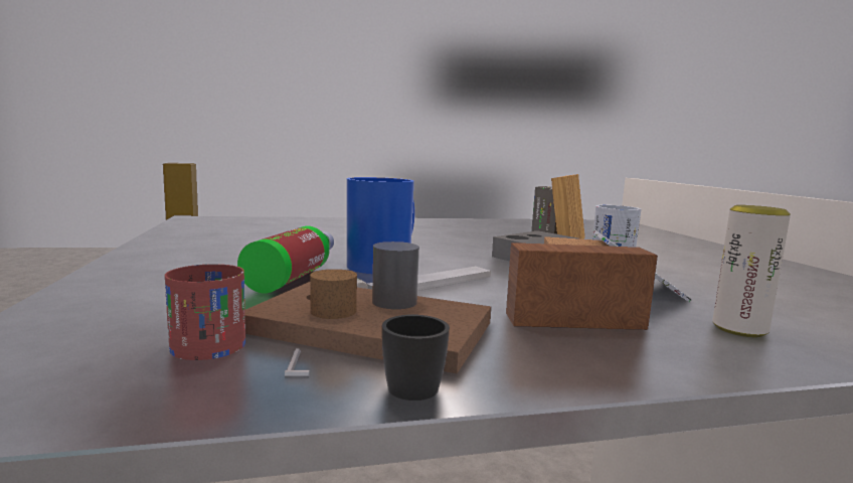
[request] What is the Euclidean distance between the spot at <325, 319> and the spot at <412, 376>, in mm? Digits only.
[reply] 143
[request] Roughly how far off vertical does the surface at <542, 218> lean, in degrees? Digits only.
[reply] 0
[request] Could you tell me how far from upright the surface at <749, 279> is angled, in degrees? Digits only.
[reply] 0
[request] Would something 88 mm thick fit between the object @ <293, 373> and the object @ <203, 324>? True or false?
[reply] False.
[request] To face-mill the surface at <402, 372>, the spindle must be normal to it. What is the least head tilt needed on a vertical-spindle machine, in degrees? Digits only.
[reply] 82
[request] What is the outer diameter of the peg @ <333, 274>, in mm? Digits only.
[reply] 45
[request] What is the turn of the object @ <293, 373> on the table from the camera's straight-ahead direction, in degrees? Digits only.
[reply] 6
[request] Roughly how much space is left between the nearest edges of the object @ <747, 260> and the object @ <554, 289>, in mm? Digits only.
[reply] 80
